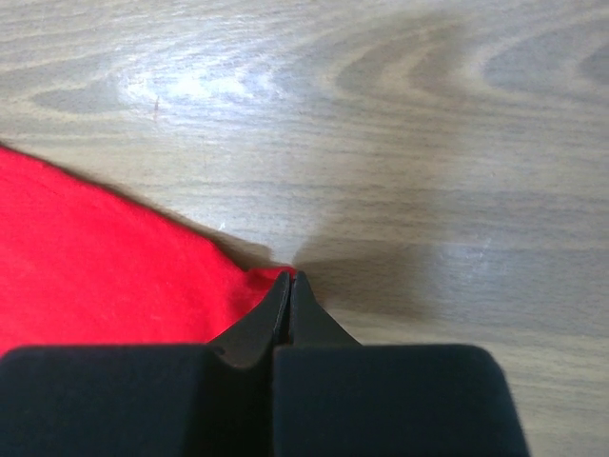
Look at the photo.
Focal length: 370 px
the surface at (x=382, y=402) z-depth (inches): 1.2
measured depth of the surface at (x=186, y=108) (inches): 5.5
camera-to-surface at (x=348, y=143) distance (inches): 5.1
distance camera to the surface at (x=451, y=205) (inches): 5.0
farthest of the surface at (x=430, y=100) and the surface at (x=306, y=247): surface at (x=306, y=247)
